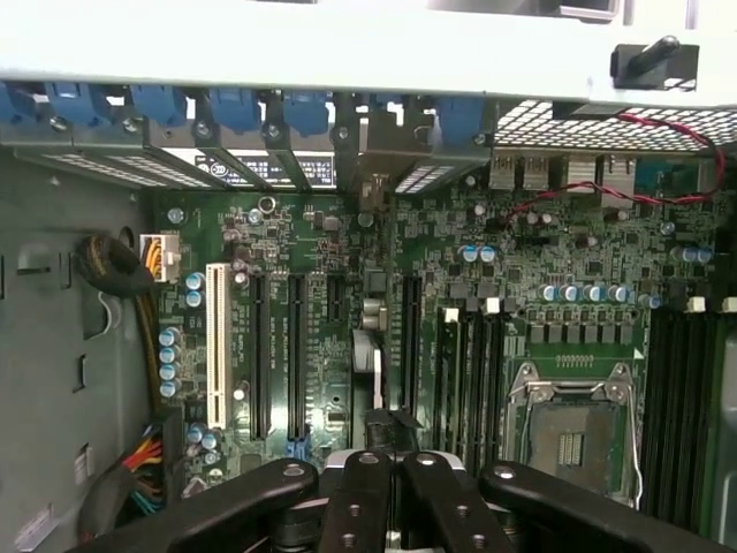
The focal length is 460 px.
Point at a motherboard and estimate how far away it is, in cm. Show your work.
Location: (492, 319)
Edge pixels: (160, 329), (650, 341)
Size in the image = √((650 − 160)² + (341 − 329)²) = 490 px
Physical size ≈ 27.4 cm
Distance = focal length × physical size ÷ size in the image = 460 × 27.4 ÷ 490 = 25.7 cm
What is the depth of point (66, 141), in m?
0.129
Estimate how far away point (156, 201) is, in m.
0.236
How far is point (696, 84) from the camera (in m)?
0.098
